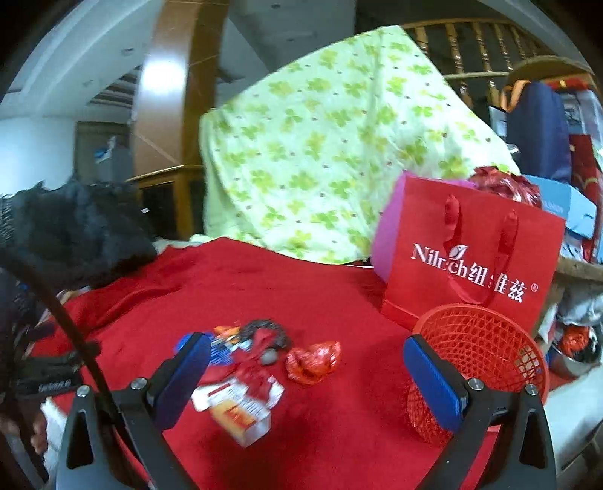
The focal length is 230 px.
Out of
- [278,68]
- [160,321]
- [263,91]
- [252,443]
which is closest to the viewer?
[252,443]

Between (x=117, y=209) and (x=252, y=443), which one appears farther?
(x=117, y=209)

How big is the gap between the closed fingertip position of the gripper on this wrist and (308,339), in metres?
0.363

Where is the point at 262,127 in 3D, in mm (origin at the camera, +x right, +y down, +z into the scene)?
(-219, -721, 1038)

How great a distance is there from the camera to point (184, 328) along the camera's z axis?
0.495m

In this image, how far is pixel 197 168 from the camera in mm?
1081

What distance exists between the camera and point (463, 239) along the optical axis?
0.355 metres

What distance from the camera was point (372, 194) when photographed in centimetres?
95.3

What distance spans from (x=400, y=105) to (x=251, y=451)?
3.631ft

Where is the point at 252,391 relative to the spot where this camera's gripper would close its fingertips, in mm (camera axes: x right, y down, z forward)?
(-69, 127, 136)

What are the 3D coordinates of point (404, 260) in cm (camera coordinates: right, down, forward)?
(21.6, -1.2, 47.1)

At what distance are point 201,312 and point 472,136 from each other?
38.44 inches

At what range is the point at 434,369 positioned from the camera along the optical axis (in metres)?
0.076

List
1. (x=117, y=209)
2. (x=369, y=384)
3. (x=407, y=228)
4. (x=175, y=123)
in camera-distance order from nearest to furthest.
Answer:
(x=369, y=384) < (x=407, y=228) < (x=117, y=209) < (x=175, y=123)

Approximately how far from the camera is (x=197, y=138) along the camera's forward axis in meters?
1.046

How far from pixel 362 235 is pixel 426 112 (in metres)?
0.609

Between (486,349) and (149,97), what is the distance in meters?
1.712

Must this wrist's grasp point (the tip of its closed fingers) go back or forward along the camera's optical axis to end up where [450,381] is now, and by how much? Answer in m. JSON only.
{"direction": "back", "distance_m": 0.062}

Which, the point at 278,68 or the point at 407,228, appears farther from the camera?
the point at 278,68

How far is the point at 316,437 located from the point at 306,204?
99.0cm

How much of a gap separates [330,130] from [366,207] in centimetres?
43.1

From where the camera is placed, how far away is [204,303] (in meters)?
0.609

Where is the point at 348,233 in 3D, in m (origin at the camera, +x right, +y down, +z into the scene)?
(0.196, -0.143, 1.028)

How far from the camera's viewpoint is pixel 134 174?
3.241 feet

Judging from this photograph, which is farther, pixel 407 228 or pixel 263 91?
pixel 263 91

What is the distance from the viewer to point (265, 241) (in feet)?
3.366

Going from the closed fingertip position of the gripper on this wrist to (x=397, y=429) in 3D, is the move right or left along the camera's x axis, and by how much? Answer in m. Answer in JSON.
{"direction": "right", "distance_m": 0.136}
